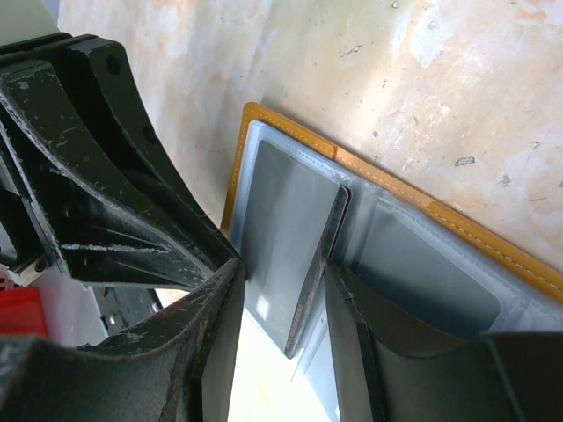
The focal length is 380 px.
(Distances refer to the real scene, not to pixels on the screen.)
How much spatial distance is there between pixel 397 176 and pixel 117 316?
325 mm

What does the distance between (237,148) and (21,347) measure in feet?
0.538

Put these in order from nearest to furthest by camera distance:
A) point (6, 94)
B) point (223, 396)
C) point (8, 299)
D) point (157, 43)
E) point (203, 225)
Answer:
point (223, 396), point (6, 94), point (203, 225), point (157, 43), point (8, 299)

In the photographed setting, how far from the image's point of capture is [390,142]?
0.132 meters

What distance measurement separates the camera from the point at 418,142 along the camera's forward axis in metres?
0.124

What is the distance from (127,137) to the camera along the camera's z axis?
6.68 inches

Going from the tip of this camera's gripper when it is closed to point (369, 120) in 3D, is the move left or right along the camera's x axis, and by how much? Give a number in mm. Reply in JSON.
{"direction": "right", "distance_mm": 30}

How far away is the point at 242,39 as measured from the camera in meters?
0.197

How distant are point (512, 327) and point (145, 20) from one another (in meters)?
0.311

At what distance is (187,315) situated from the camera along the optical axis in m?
0.090

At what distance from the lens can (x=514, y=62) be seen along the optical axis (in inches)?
3.96

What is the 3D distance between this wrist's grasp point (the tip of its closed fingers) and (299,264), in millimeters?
13

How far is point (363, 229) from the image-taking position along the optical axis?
13.7cm

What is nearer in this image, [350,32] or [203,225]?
[350,32]

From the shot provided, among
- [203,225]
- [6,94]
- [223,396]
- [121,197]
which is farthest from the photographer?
[203,225]

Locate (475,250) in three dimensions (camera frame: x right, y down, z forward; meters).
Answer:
(0.057, 0.012, 0.109)

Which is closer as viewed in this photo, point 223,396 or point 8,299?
point 223,396

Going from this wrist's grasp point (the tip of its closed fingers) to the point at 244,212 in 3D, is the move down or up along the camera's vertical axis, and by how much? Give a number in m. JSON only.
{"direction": "up", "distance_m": 0.021}

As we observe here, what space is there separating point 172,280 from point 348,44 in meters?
0.129

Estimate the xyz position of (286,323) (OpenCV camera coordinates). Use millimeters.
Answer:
(2, 51, 170)

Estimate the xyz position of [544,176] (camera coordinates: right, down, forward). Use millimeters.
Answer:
(69, -9, 96)

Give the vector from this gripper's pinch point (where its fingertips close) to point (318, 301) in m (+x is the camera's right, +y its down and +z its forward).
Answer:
(0.013, 0.016, 0.007)

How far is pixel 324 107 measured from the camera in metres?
0.156

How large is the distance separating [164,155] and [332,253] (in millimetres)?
92

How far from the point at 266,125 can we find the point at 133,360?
0.141 meters

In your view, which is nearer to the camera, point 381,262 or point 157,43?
point 381,262

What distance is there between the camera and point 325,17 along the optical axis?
0.152 m
